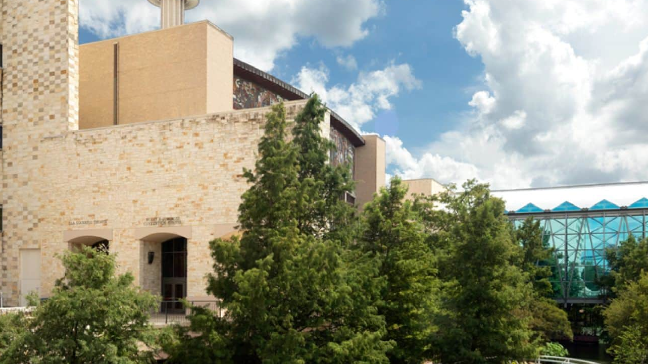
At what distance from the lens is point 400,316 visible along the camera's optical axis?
22.9m

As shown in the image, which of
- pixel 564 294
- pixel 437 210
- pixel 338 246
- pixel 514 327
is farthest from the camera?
pixel 564 294

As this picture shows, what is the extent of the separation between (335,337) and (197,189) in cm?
1108

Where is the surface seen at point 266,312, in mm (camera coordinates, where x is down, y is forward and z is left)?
(3062, 14668, 1329)

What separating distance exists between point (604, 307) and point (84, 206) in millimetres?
42933

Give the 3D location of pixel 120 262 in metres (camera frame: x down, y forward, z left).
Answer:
(3.32, 25.92, 8.33)

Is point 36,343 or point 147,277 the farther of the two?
point 147,277

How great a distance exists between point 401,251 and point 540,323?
1902 cm

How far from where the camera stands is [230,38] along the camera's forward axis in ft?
104

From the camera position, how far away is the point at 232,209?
24.3 m

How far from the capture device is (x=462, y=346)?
23.9m

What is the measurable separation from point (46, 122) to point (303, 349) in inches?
711

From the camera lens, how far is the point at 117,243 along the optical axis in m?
25.9

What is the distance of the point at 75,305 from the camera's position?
12037 mm

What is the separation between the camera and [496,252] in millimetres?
24729

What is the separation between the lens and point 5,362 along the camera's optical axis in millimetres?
11799

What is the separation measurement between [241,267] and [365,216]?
375 inches

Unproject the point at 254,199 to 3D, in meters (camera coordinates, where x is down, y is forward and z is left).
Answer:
(0.46, 16.10, 1.75)

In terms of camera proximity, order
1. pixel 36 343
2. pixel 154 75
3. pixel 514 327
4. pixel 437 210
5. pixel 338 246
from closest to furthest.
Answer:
pixel 36 343 < pixel 338 246 < pixel 514 327 < pixel 154 75 < pixel 437 210

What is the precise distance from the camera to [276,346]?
14543mm

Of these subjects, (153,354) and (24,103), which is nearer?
(153,354)

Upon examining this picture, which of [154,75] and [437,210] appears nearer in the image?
[154,75]

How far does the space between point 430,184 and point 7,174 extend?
4309cm
